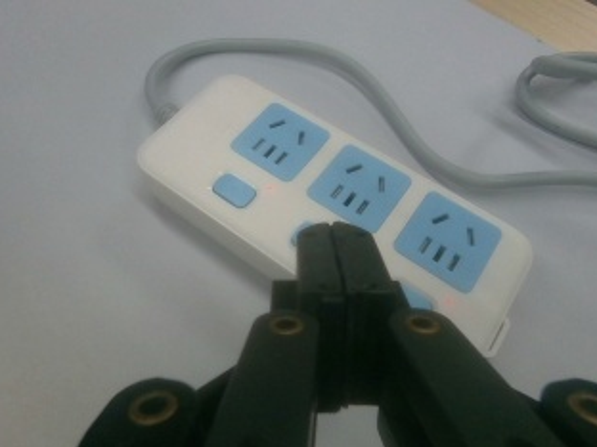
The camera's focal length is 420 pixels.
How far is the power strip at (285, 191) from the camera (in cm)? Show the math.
True size ≈ 16.6 cm
Opposite edges: (165, 124), (505, 315)
Size in pixels = sqrt((505 - 165)^2 + (315 - 124)^2) = 390 px
Depth = focal length * true size / size in pixels = 420 * 16.6 / 390 = 17.9 cm
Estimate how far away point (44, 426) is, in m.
0.162
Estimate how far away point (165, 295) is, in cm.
18.7
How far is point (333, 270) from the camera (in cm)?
9.0
